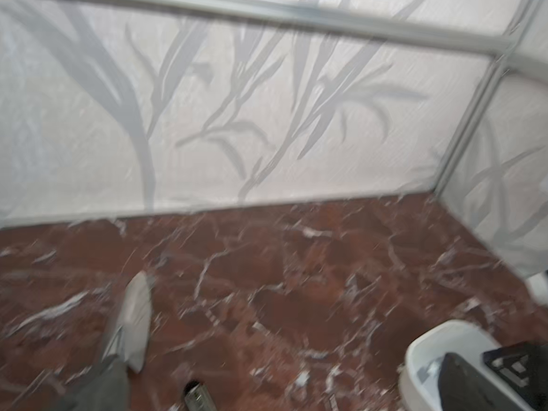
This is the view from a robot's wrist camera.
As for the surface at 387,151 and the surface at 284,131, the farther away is the surface at 387,151.
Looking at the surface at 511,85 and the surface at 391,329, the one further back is the surface at 511,85.
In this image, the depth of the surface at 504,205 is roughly 78.6 cm.
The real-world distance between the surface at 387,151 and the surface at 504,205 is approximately 31.3 cm.
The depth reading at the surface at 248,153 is 70.0 cm.
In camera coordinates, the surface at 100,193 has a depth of 64.4 cm.
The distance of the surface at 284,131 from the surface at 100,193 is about 39.7 cm.
